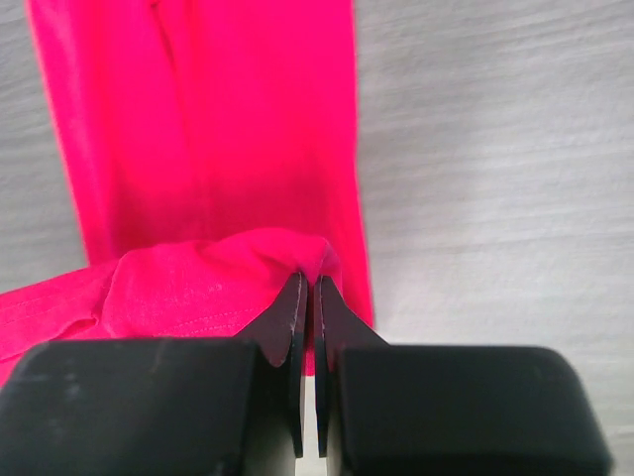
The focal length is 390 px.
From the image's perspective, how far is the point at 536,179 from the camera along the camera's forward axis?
0.22 meters

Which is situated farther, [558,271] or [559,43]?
[558,271]

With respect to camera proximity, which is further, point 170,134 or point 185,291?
point 170,134

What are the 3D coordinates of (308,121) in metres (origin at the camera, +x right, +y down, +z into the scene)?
(-0.006, -0.070, 0.235)

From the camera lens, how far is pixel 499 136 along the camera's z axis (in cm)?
22.1

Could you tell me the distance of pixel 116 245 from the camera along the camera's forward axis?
28.6cm

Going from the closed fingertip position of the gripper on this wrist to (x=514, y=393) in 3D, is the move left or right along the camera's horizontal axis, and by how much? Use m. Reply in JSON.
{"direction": "right", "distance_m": 0.019}

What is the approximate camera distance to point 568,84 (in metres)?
0.21

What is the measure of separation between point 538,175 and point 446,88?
0.07 meters

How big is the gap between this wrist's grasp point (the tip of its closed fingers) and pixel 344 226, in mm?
104

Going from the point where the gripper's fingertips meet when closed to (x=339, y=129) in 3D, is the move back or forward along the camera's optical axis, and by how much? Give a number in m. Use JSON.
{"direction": "forward", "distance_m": 0.085}

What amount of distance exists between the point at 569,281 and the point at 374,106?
157mm

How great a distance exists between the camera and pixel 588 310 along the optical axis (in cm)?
23.4

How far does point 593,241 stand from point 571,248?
12mm

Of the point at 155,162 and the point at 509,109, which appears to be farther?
the point at 155,162

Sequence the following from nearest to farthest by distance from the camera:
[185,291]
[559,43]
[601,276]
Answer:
[185,291] → [559,43] → [601,276]

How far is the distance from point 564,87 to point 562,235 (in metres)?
0.08

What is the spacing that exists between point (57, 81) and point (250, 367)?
1.006ft

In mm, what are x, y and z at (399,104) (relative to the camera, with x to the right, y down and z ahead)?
(48, -78, 228)

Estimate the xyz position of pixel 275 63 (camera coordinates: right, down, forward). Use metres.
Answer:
(-0.025, -0.103, 0.229)

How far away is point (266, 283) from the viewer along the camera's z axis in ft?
0.49

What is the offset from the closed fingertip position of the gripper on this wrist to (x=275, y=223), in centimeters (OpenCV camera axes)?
(-2.5, -2.7, 10.4)

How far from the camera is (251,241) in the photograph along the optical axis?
0.15 metres

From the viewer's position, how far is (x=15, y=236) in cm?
31.1

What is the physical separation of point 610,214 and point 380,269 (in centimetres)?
13.5

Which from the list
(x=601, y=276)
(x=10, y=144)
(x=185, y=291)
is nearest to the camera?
(x=185, y=291)

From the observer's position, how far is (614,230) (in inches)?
8.67
